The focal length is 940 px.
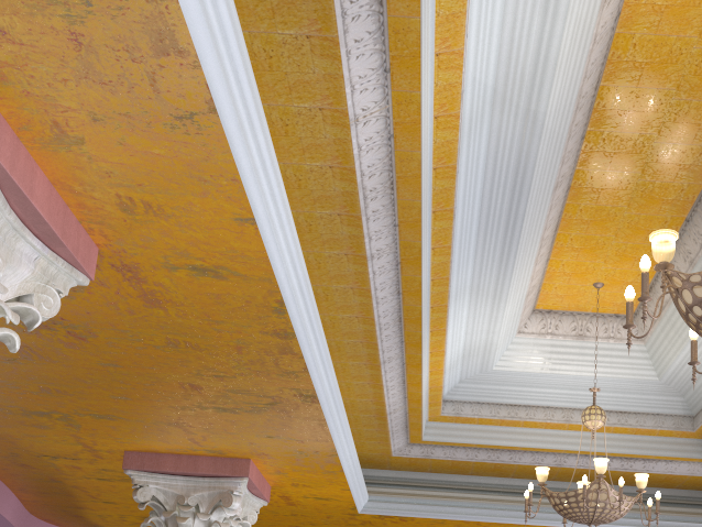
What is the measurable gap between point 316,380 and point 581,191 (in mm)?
2412

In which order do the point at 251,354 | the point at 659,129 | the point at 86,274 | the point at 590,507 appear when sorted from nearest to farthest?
1. the point at 86,274
2. the point at 251,354
3. the point at 659,129
4. the point at 590,507

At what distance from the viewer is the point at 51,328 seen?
531 cm

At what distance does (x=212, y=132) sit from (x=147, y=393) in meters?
3.20

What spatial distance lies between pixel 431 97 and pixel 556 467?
5.65 metres

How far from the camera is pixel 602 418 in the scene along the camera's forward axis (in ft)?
24.5

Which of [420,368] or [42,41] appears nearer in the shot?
[42,41]

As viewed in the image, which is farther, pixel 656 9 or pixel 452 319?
pixel 452 319

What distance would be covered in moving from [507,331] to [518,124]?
3.18 m

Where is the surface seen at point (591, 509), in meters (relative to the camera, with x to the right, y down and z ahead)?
(1.86, 1.86, 6.99)

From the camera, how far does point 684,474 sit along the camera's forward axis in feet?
29.7

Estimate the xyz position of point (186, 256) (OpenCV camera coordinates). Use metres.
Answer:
(-0.72, -0.01, 4.33)

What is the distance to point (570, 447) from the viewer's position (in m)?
8.98

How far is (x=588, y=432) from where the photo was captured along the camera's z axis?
9007 mm

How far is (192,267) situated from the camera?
4423 millimetres

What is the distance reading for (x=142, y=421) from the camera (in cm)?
690

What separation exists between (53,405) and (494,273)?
326 centimetres

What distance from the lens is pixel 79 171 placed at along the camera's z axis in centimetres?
376

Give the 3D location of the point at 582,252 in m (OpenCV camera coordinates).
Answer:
(1.82, -0.09, 7.57)

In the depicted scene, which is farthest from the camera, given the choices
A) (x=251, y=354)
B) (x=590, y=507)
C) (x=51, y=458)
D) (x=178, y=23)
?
(x=51, y=458)

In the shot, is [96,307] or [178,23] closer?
[178,23]

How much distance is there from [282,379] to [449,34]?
92.7 inches

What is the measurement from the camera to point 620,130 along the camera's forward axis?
241 inches
